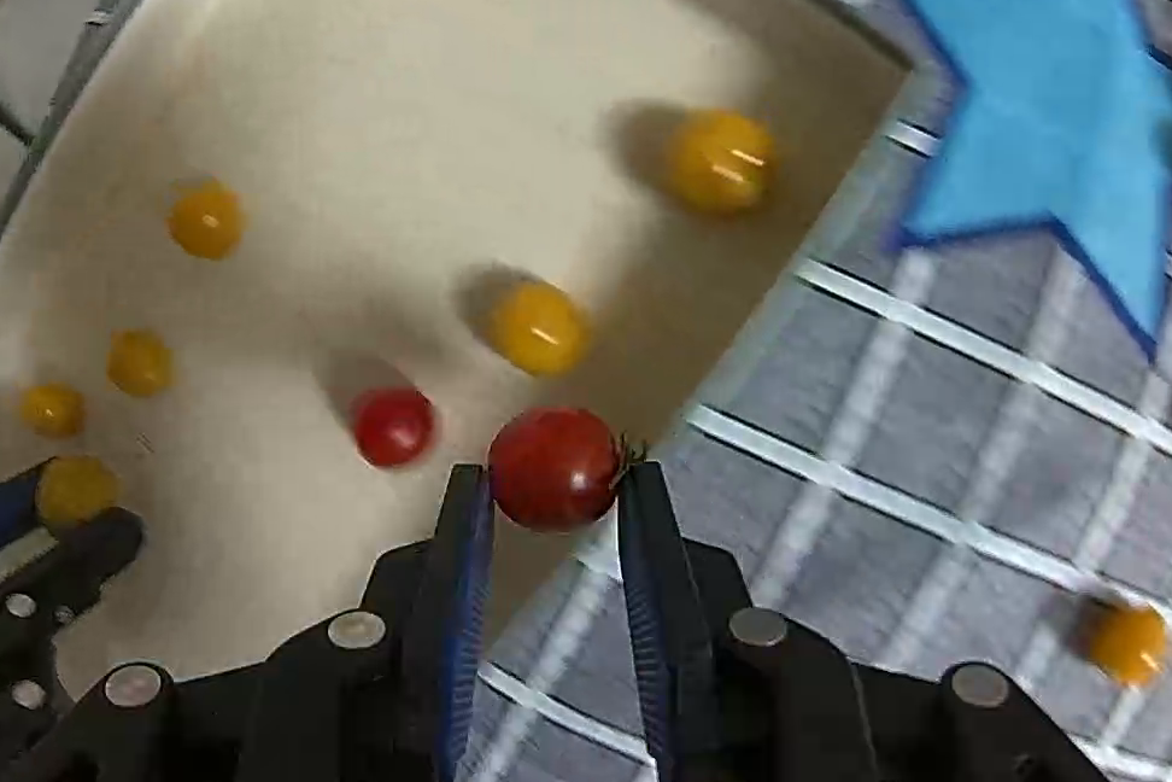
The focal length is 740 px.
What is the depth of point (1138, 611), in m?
0.133
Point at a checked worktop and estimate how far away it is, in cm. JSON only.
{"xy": [873, 442], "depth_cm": 16.6}
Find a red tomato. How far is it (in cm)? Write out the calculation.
Pixel: (556, 466)
Opposite edges: (486, 471), (620, 471)
Size in the image = 620 - 486 = 134 px
Real size: about 2.2 cm
Distance from the camera = focal length * real size / size in the image = 740 * 2.2 / 134 = 12.1 cm
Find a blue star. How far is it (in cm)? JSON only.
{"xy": [1049, 94], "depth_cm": 16.2}
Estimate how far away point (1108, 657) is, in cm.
13.2
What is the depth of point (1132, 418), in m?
0.148
